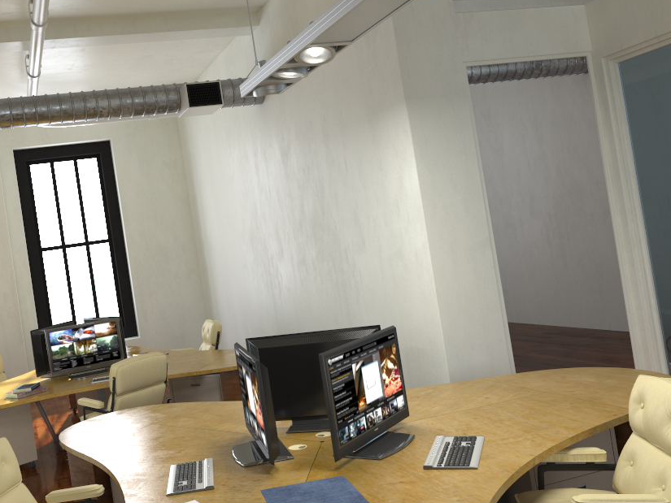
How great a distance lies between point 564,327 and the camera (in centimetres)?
1142

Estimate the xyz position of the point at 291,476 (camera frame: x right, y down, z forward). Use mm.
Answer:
(-210, 1059, 3436)

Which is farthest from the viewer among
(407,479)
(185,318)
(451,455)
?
(185,318)

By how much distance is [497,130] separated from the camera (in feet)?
39.9

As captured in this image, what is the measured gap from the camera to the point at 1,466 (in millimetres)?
3543

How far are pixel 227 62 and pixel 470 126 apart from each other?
4.33 meters

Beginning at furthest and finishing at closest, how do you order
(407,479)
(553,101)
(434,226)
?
(553,101) > (434,226) > (407,479)

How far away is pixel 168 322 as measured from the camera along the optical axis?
11682 mm

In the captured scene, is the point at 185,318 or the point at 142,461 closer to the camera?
the point at 142,461

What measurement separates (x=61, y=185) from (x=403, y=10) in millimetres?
14894

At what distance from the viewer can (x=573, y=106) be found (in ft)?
35.1

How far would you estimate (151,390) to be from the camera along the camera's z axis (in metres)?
6.38

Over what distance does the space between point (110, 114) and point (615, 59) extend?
475 centimetres

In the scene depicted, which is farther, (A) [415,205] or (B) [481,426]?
(A) [415,205]

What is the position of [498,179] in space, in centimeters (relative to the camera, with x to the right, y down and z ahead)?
(256, -116, 1233)

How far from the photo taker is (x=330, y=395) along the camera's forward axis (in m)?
3.45

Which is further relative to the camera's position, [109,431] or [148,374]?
[148,374]

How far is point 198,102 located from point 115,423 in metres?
3.93

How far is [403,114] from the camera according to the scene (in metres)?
5.72

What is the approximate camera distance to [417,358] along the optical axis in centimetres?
607

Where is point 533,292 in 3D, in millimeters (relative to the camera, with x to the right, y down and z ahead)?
(3003, 636, 12005)

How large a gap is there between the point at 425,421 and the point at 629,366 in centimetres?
497

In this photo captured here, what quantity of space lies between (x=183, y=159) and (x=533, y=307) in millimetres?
6046
